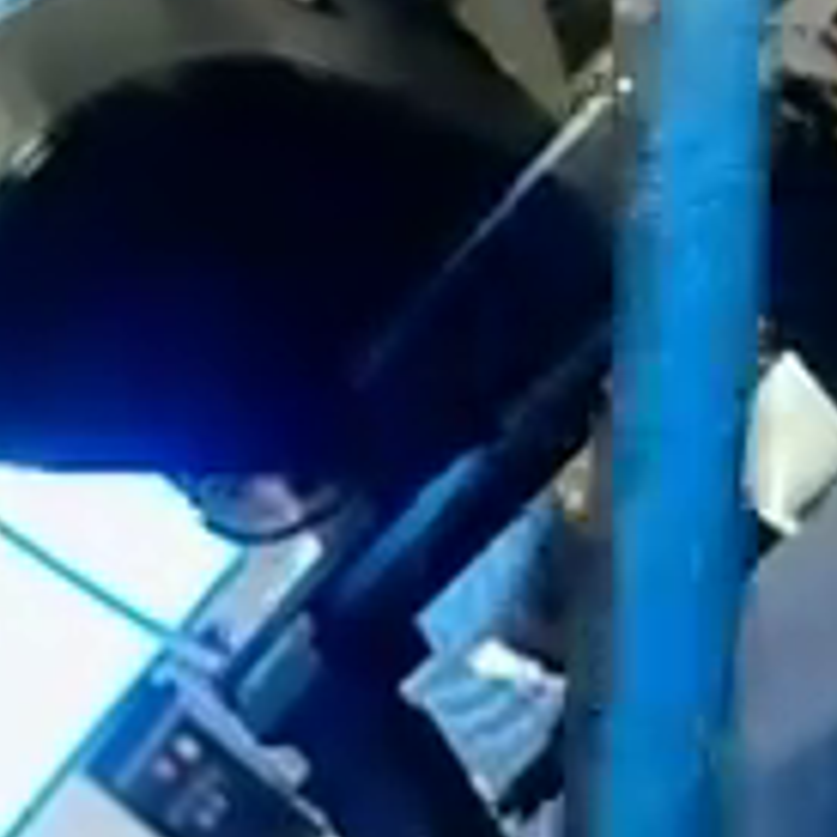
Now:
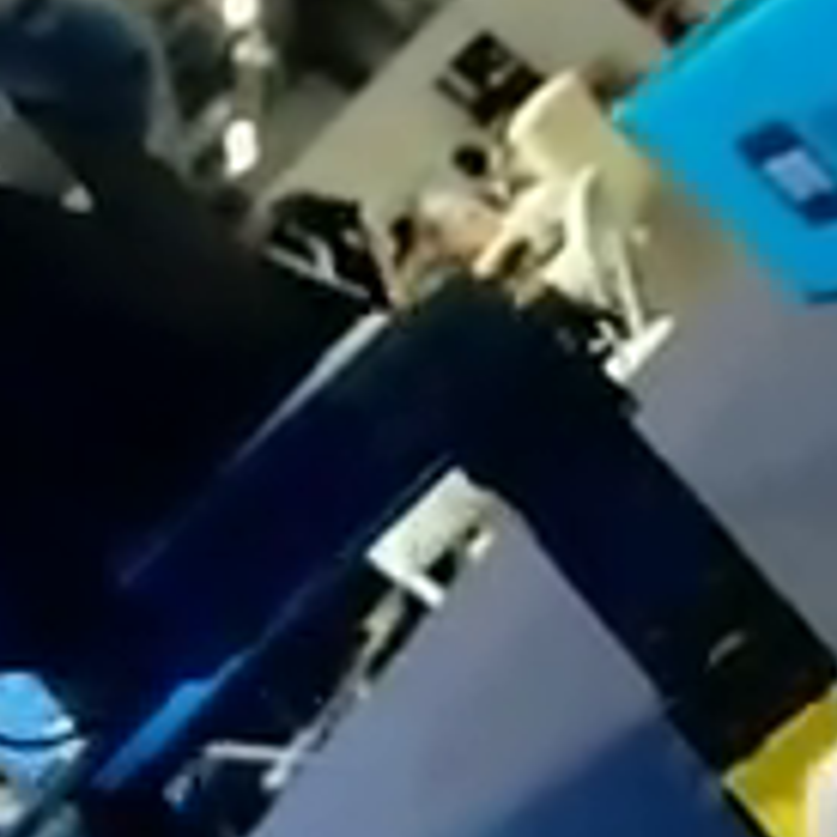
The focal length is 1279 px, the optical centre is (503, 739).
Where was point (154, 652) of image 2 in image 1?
[393, 455]
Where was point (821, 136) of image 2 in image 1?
out of view
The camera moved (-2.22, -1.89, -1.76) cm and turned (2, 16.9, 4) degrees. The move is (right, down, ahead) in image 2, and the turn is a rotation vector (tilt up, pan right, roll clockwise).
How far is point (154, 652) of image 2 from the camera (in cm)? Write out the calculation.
Same point in image 1: (393, 455)
Lens distortion: too large to triangulate
Depth ≈ 18.8 cm
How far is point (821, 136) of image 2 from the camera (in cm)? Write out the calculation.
Same point in image 1: out of view, so can't triangulate
Depth ≈ 47.3 cm
